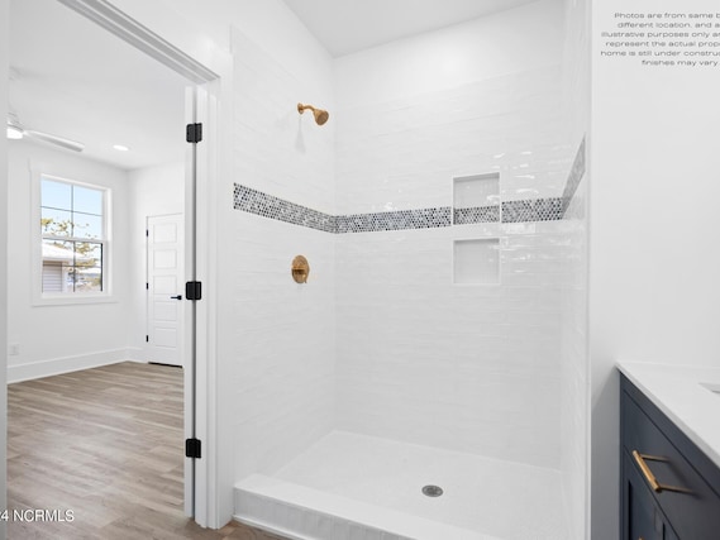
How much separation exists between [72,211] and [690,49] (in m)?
5.96

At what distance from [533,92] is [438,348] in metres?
1.62

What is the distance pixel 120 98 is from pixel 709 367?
4134mm

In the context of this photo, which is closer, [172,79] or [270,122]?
[270,122]

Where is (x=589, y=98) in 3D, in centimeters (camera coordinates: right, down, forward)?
(66, -50, 108)

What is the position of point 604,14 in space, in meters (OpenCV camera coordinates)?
(0.68, -0.71, 1.04)

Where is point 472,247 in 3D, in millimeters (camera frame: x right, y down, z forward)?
(710, -143, 2375)

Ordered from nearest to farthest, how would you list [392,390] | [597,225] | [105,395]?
[597,225] < [392,390] < [105,395]

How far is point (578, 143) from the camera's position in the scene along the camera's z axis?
1.34m

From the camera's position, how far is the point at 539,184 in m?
2.15

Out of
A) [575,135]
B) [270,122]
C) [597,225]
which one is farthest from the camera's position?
[270,122]

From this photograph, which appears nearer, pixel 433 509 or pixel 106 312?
pixel 433 509

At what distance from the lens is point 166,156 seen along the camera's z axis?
191 inches

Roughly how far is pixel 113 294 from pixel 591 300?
582 centimetres

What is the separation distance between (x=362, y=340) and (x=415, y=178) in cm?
116

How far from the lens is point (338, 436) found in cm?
262

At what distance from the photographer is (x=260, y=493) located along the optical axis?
1.77m

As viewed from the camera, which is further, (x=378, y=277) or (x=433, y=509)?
(x=378, y=277)

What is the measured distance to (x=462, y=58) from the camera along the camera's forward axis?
237 cm

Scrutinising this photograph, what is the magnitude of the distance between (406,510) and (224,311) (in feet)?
4.15

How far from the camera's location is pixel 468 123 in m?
2.34

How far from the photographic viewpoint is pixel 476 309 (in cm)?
232

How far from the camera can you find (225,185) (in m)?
1.79
